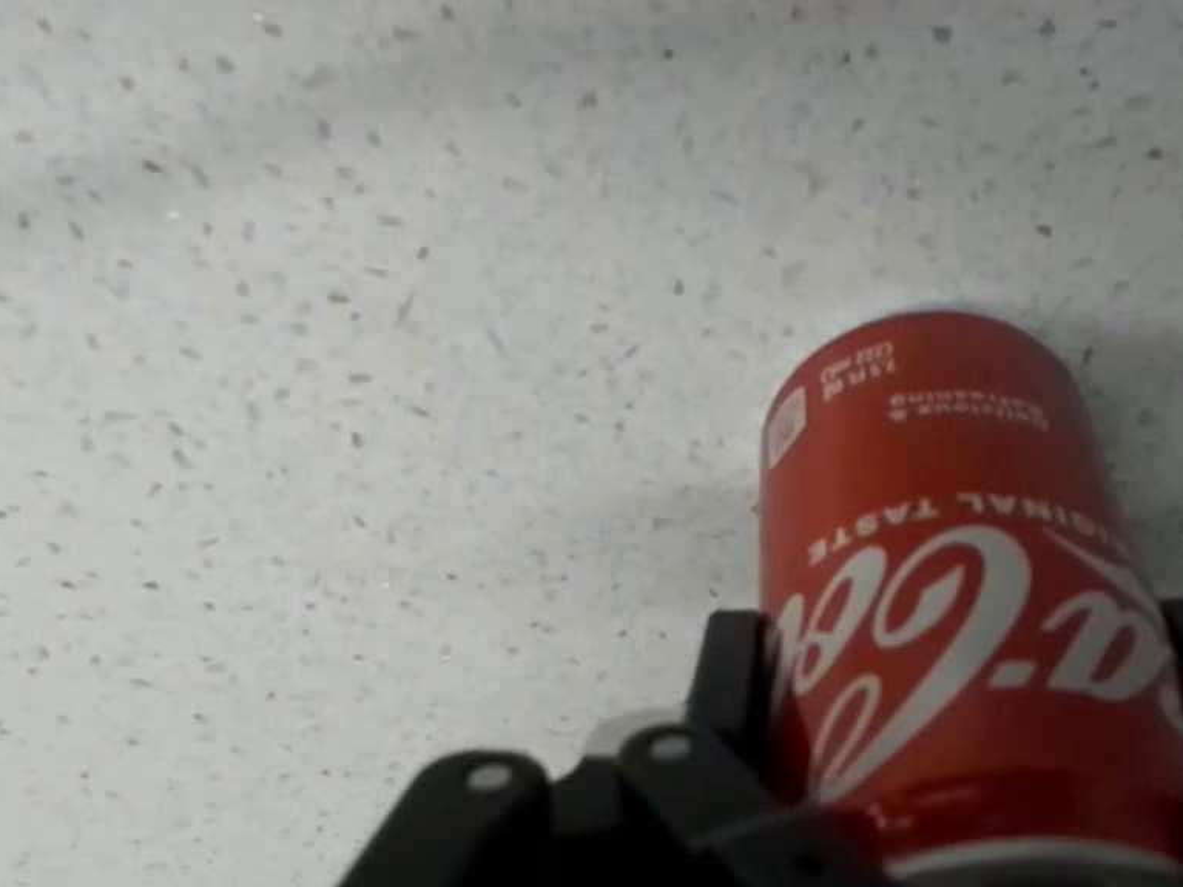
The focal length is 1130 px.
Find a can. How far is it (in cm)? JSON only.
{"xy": [977, 707], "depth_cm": 12.5}
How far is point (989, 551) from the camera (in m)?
0.141
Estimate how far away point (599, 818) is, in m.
0.119
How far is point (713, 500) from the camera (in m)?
0.215
